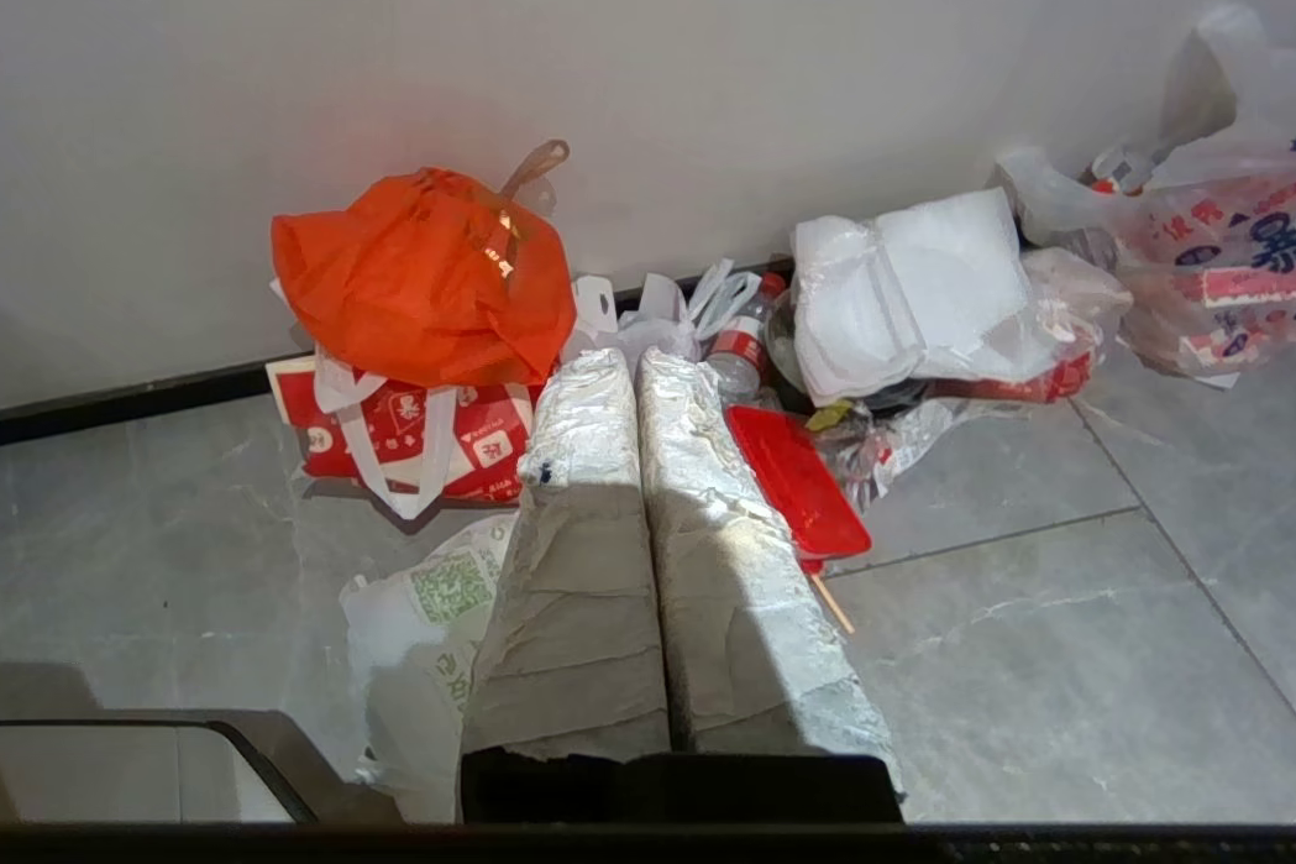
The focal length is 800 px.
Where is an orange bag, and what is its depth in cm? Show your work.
Pixel: (424, 275)
Edges: (277, 272), (565, 261)
Apparent size = √((565 − 277)² + (272 − 261)²) = 288 px
Actual size ≈ 23.3 cm
Distance from the camera = focal length × actual size / apparent size = 800 × 23.3 / 288 = 64.7 cm
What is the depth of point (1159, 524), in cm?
77.8
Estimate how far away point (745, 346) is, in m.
0.849
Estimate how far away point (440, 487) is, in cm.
69.2
